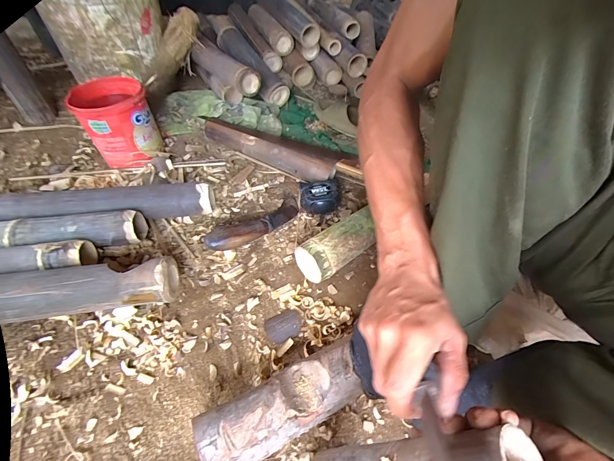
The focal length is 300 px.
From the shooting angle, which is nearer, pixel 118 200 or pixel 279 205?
pixel 118 200

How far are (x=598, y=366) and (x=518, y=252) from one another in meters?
0.129

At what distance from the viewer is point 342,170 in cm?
66.3

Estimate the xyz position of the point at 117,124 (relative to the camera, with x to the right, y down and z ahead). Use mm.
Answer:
(-366, -204, 572)

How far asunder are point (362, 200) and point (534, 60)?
0.510 m

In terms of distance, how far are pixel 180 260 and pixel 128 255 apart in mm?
90

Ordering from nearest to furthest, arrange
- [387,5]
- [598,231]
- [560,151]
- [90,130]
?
[560,151] → [598,231] → [90,130] → [387,5]

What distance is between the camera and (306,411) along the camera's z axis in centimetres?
35.4

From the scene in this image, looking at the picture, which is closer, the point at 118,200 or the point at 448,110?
the point at 448,110

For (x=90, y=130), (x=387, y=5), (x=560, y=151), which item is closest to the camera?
(x=560, y=151)

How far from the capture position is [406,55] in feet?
0.969

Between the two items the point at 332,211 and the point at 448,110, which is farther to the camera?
the point at 332,211

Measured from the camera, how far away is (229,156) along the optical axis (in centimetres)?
71.7

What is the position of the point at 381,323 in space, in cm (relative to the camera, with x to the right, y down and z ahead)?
(6.4, 7.9, 25.3)

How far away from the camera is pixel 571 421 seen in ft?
0.751

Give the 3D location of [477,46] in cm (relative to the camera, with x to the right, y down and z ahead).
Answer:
(9.7, -10.4, 16.7)

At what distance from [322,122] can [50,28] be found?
0.665 metres

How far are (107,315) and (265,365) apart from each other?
25.0 cm

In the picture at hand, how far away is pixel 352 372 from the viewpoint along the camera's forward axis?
37.8 cm

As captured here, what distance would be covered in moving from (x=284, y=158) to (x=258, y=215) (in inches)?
5.98

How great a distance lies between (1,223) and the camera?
0.481m

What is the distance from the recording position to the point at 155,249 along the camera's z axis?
0.534m

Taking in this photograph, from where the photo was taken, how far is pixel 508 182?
211 millimetres
